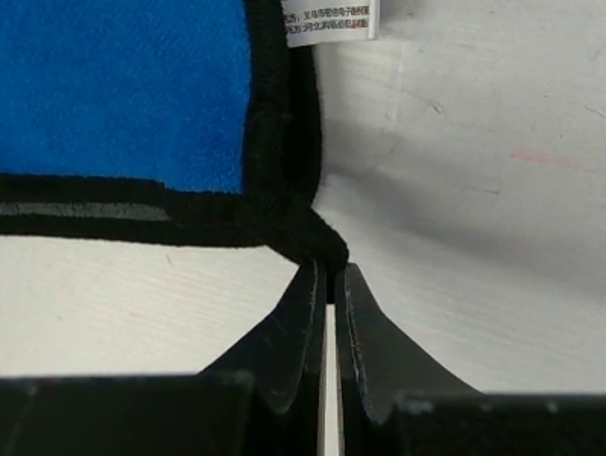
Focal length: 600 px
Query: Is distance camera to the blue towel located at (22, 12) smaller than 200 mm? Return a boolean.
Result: true
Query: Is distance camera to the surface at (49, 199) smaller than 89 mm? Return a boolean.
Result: false
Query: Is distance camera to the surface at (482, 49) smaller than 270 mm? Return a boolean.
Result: true
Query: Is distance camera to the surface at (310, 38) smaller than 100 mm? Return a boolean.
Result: false
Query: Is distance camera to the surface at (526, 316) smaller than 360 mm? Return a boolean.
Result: true
